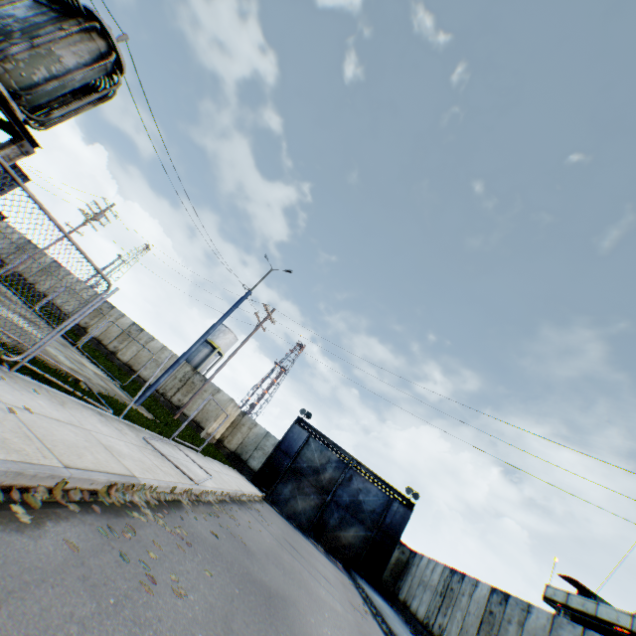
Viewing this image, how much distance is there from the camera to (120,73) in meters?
8.39

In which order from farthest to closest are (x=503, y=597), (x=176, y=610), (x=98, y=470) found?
1. (x=503, y=597)
2. (x=98, y=470)
3. (x=176, y=610)

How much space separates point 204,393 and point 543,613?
844 inches

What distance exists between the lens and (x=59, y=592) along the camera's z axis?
96.4 inches

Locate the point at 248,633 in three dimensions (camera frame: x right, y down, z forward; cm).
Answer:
(-88, 402, 405)

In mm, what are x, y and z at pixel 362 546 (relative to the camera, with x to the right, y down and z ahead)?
(3148, 16238, 22641)

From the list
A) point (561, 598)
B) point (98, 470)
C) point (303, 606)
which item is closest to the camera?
point (98, 470)

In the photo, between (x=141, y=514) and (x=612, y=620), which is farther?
(x=612, y=620)

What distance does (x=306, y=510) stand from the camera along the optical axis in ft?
77.3

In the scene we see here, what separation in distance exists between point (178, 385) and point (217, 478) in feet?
44.6

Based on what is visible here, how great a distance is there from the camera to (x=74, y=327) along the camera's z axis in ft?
86.3

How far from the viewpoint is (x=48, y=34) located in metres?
7.03

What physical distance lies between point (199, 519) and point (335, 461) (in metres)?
20.1

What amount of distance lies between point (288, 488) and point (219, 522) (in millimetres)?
18170

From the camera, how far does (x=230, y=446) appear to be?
1000 inches

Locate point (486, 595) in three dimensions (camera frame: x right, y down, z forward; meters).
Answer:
(6.87, 11.33, 12.98)

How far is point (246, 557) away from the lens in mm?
6898

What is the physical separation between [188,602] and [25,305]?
65.6ft

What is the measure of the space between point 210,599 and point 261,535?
23.6 feet

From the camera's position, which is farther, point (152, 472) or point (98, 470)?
point (152, 472)

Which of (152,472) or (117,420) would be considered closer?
(152,472)

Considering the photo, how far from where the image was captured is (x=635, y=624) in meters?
15.8

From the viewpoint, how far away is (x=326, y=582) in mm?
11352
